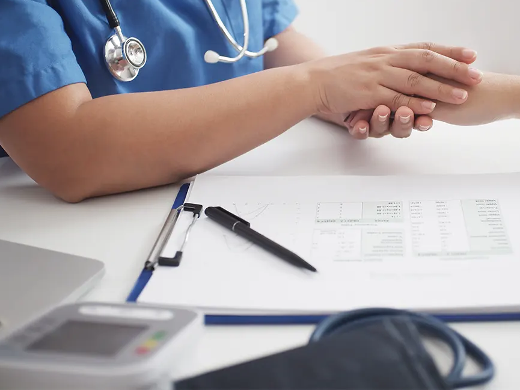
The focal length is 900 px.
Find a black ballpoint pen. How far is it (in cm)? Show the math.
Pixel: (254, 236)
Opposite edges: (205, 208), (315, 271)
Apparent size = √((315 - 205)² + (271 - 208)²) = 127 px
Actual size ≈ 9.9 cm
Distance = focal length · actual size / apparent size = 900 · 9.9 / 127 = 70.2 cm
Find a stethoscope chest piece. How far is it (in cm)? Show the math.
Pixel: (124, 56)
Opposite edges: (117, 27), (131, 80)
Apparent size = √((131 - 117)² + (80 - 27)²) = 55 px
Actual size ≈ 5.3 cm
Distance = focal length · actual size / apparent size = 900 · 5.3 / 55 = 86.7 cm
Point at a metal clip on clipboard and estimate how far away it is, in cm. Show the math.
Pixel: (168, 233)
Opposite edges: (152, 269), (192, 203)
Apparent size = √((192 - 152)² + (269 - 203)²) = 77 px
Actual size ≈ 5.9 cm
Distance = focal length · actual size / apparent size = 900 · 5.9 / 77 = 69.0 cm
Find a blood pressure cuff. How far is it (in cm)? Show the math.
Pixel: (336, 365)
Opposite edges: (175, 384), (428, 356)
Apparent size = √((428 - 175)² + (384 - 356)²) = 255 px
Actual size ≈ 15.4 cm
Distance = focal length · actual size / apparent size = 900 · 15.4 / 255 = 54.4 cm
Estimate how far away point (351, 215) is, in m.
0.719
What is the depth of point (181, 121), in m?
0.785
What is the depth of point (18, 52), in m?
0.755
